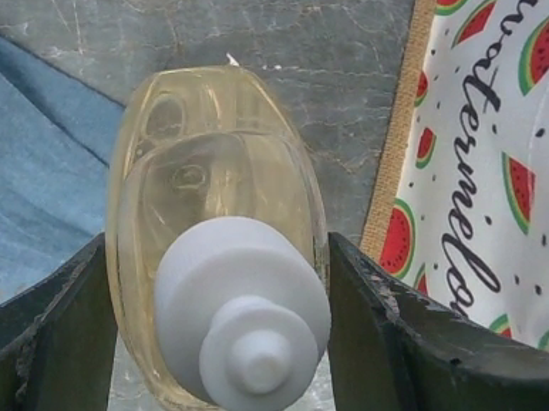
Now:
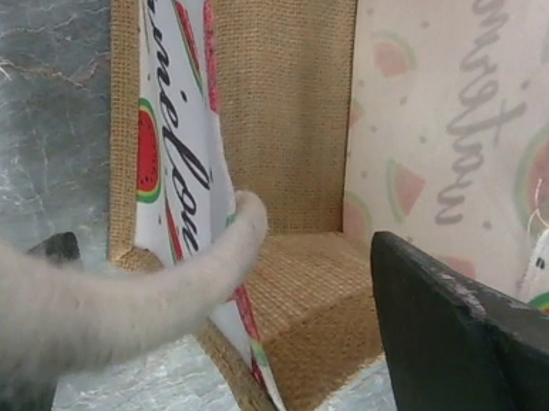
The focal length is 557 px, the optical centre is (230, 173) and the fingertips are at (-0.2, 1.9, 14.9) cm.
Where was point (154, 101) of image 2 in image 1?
[427, 208]
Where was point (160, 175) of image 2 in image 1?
[407, 264]
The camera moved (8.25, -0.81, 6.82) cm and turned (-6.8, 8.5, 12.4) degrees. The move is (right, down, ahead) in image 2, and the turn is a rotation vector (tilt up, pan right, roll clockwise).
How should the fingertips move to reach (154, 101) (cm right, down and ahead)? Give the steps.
Same point in image 1: (427, 208)
Lens distortion: small
Without the rotation = (427, 208) rotated by (6.8, -8.5, -12.4) degrees = (335, 109)
Disparity in x = 335 − 154 = 181 px
Pixels from centre = 335 − 230 = 105 px
Depth = (focal length × move right − pixels from centre × move ahead) / disparity = (557 × 8.25 − 105 × 6.82) / 181 = (4595.25 − 716.1) / 181 = 3879.15 / 181 = 21.4 cm
Right of the camera = (x − centre x) × depth / focal length = (154 − 230) × 21.4 / 557 = -2.9 cm
Down from the camera = (y − centre y) × depth / focal length = (101 − 173) × 21.4 / 557 = -2.8 cm
Offset = (right, down, depth) − fingertips = (-2.9, -2.8, 21.4) − (-0.2, 1.9, 14.9) = (-2.7, -4.7, 6.5) cm
Between the fingers? no
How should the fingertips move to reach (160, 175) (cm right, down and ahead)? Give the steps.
Same point in image 1: (407, 264)
Lens distortion: small
Without the rotation = (407, 264) rotated by (6.8, -8.5, -12.4) degrees = (327, 166)
Disparity in x = 327 − 160 = 167 px
Pixels from centre = 327 − 230 = 97 px
Depth = (focal length × move right − pixels from centre × move ahead) / disparity = (557 × 8.25 − 97 × 6.82) / 167 = (4595.25 − 661.54) / 167 = 3933.71 / 167 = 23.6 cm
Right of the camera = (x − centre x) × depth / focal length = (160 − 230) × 23.6 / 557 = -3.0 cm
Down from the camera = (y − centre y) × depth / focal length = (175 − 173) × 23.6 / 557 = 0.1 cm
Offset = (right, down, depth) − fingertips = (-3.0, 0.1, 23.6) − (-0.2, 1.9, 14.9) = (-2.8, -1.8, 8.7) cm
Between the fingers? no
